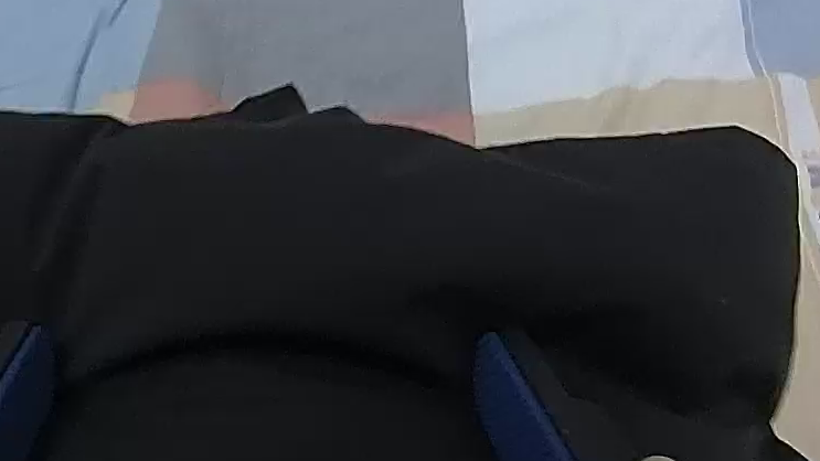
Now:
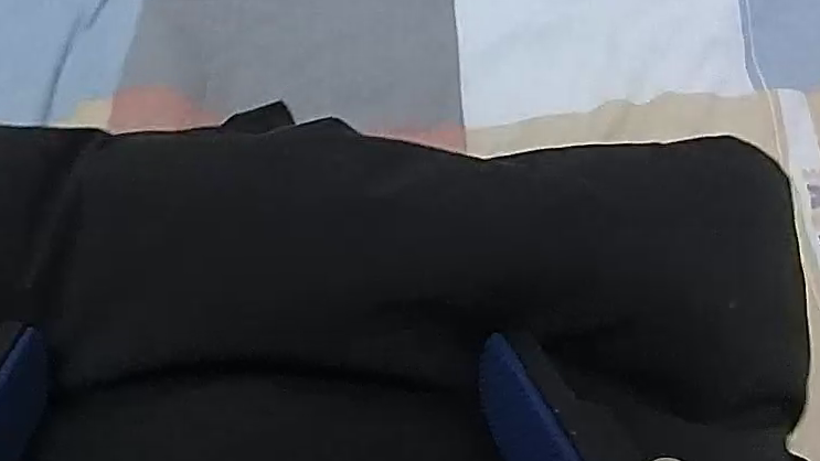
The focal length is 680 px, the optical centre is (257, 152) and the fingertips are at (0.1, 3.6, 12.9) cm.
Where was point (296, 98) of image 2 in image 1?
[309, 87]
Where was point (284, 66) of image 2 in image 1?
[297, 58]
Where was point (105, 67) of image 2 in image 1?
[126, 62]
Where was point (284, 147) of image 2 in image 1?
[292, 134]
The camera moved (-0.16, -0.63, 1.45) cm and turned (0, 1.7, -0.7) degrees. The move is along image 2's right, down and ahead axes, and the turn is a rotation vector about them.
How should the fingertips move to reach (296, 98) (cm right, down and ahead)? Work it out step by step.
In image 1: (309, 87)
Lens distortion: small
Corrected for the turn = (309, 87) rotated by (0, -1.7, 0.7) degrees = (290, 88)
Parallax in y = 88 − 98 = -10 px
Pixels from centre = 88 − 152 = -64 px
Depth = (focal length × move down − pixels from centre × move ahead) ÷ parallax = (680 × (-0.63) − (-64) × 1.45) ÷ (-10) = (-428.4 − (-92.8)) ÷ (-10) = -335.6 ÷ (-10) = 33.6 cm
Right of the camera = (x − centre x) × depth ÷ focal length = (296 − 257) × 33.6 ÷ 680 = 1.9 cm
Down from the camera = (y − centre y) × depth ÷ focal length = (98 − 152) × 33.6 ÷ 680 = -2.7 cm
Offset = (right, down, depth) − fingertips = (1.9, -2.7, 33.6) − (0.1, 3.6, 12.9) = (1.8, -6.3, 20.7) cm
Would closing now pinch that exact spot? no
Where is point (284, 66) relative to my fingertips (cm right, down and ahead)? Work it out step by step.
In image 1: (297, 58)
Lens distortion: small
Corrected for the turn = (297, 58) rotated by (0, -1.7, 0.7) degrees = (278, 58)
Parallax in y = 58 − 66 = -8 px, too small to triangulate
Depth ≈ 35.7 cm
Right of the camera = (x − centre x) × depth ÷ focal length = (284 − 257) × 35.7 ÷ 680 = 1.4 cm
Down from the camera = (y − centre y) × depth ÷ focal length = (66 − 152) × 35.7 ÷ 680 = -4.5 cm
Offset = (right, down, depth) − fingertips = (1.4, -4.5, 35.7) − (0.1, 3.6, 12.9) = (1.3, -8.1, 22.8) cm
Would closing now pinch that exact spot? no
